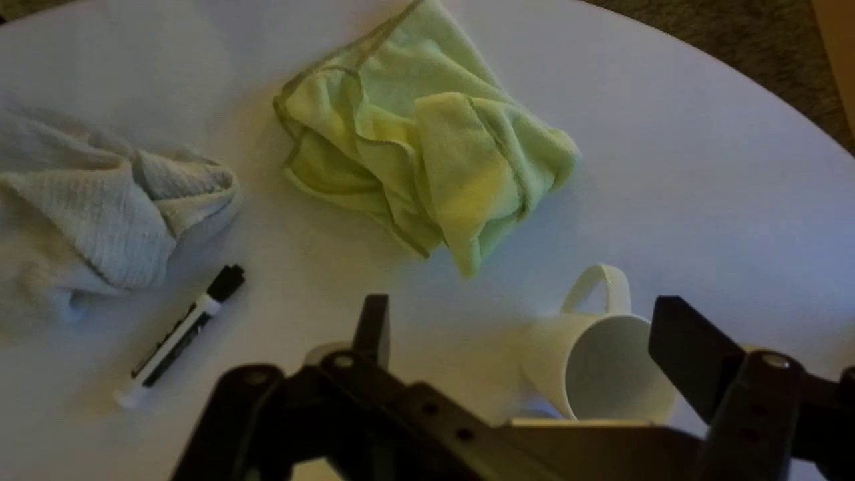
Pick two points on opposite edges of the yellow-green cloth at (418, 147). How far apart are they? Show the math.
True span ≈ 19.9 cm
Endpoints: (329, 56), (504, 235)
Span in the image = sqrt((504 - 329)^2 + (235 - 56)^2) = 250 px
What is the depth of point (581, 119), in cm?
42.7
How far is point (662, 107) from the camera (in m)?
0.44
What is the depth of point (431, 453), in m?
0.08
